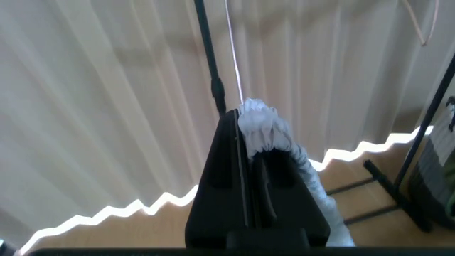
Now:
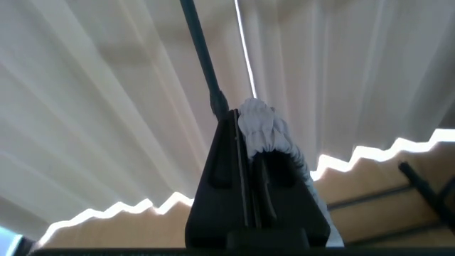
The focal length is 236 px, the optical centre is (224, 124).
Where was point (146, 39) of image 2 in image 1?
[155, 45]
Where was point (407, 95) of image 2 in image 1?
[363, 101]
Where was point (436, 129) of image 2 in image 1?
[391, 133]
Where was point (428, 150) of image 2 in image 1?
[385, 150]
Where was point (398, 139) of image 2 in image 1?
[362, 141]
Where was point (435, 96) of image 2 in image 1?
[385, 102]
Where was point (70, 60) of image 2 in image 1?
[88, 60]
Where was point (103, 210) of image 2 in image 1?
[91, 216]
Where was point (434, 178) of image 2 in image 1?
[391, 172]
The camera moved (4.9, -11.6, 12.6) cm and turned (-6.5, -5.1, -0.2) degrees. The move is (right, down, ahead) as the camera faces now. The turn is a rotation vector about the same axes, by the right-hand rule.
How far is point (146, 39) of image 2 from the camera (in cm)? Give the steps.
In image 1: (155, 45)
Lens distortion: small
With the camera's turn undone = (155, 45) rotated by (6.5, 5.1, 0.2) degrees = (175, 16)
Parallax in x = 175 − 146 = 29 px
Pixels from centre = 175 − 224 = -49 px
Depth = (focal length × move right − pixels from centre × move ahead) ÷ parallax = (236 × 4.9 − (-49) × 12.6) ÷ 29 = (1156.4 − (-617.4)) ÷ 29 = 1773.8 ÷ 29 = 61.2 cm
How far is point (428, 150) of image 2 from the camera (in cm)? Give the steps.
In image 1: (385, 150)
Lens distortion: small
With the camera's turn undone = (385, 150) rotated by (6.5, 5.1, 0.2) degrees = (417, 125)
Parallax in y = 125 − 150 = -25 px
Pixels from centre = 125 − 124 = 1 px
Depth = (focal length × move down − pixels from centre × move ahead) ÷ parallax = (236 × (-11.6) − 1 × 12.6) ÷ (-25) = (-2737.6 − 12.6) ÷ (-25) = -2750.2 ÷ (-25) = 110.0 cm
